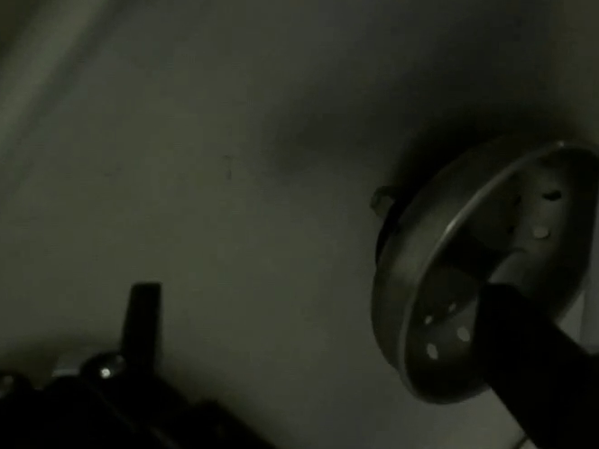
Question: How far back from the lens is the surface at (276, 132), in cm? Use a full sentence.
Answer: The surface at (276, 132) has a depth from the camera of 21.8 centimetres.

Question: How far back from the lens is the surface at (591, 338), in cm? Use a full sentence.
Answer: The surface at (591, 338) has a depth from the camera of 22.5 centimetres.

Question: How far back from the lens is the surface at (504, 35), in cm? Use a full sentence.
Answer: The surface at (504, 35) has a depth from the camera of 20.0 centimetres.

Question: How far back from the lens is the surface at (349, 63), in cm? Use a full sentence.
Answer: The surface at (349, 63) has a depth from the camera of 20.8 centimetres.

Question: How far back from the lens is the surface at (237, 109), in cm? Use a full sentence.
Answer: The surface at (237, 109) has a depth from the camera of 21.7 centimetres.

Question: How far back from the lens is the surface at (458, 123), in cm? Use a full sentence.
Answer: The surface at (458, 123) has a depth from the camera of 21.0 centimetres.

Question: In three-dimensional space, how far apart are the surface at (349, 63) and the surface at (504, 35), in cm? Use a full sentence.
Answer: Taking depth into account, the surface at (349, 63) and the surface at (504, 35) are 4.3 centimetres apart.

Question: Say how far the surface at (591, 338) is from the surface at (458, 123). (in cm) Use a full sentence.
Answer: Between the surface at (591, 338) and the surface at (458, 123), the distance is 8.1 centimetres.

